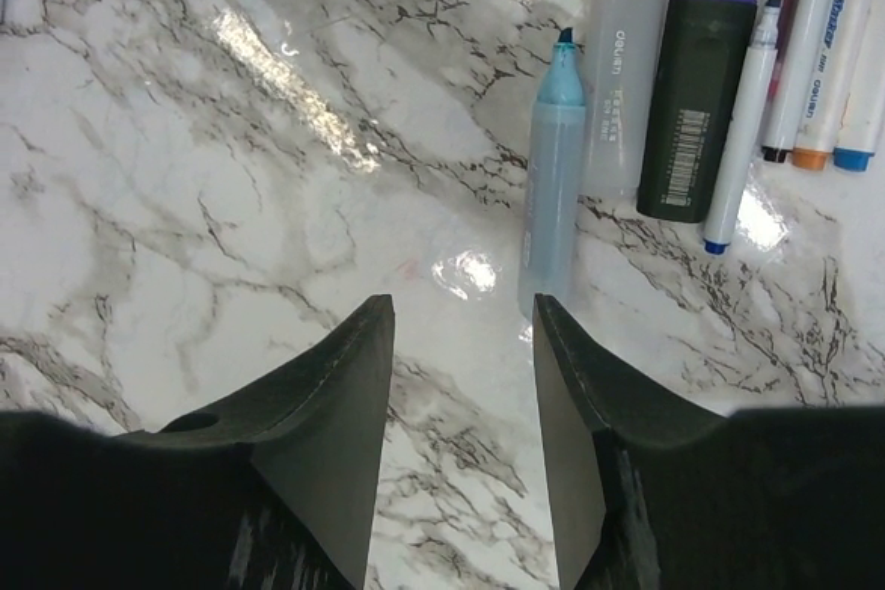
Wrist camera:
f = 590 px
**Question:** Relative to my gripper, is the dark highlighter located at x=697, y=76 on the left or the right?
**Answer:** For the dark highlighter located at x=697, y=76, it's right.

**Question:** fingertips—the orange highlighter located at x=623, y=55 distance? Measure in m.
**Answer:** It's 0.102 meters.

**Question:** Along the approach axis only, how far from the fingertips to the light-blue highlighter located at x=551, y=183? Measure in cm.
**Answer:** Around 6.1 centimeters to go.

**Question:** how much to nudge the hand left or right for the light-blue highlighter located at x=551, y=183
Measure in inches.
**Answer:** Should be 1.1 inches right.

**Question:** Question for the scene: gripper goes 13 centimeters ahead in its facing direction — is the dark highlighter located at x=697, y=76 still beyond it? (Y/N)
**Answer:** N

